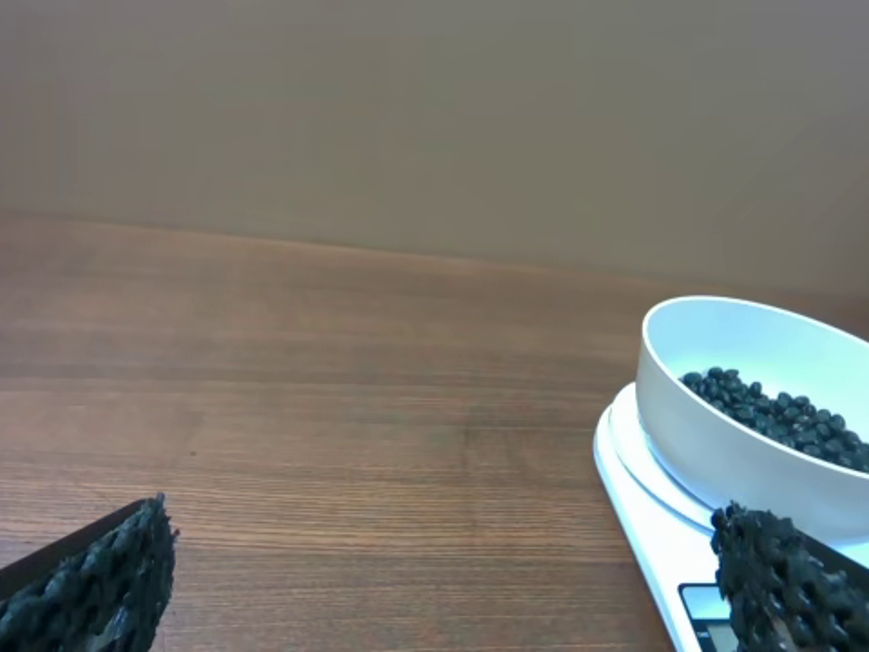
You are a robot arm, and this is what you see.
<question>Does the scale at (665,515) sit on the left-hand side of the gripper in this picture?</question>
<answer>Nope.</answer>
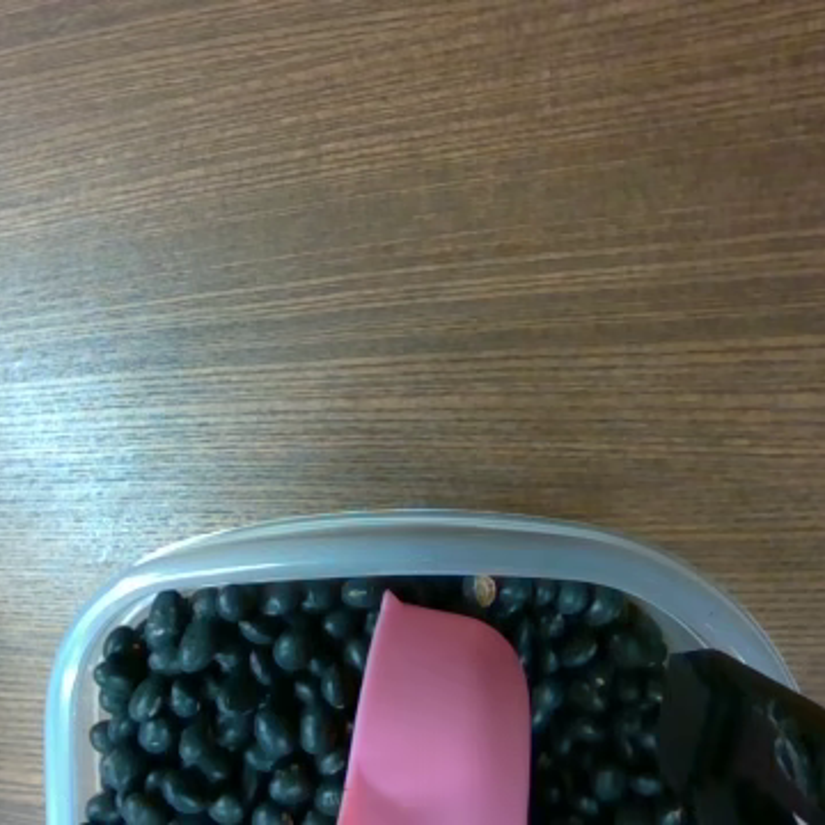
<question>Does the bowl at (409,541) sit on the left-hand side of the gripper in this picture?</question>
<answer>Nope.</answer>
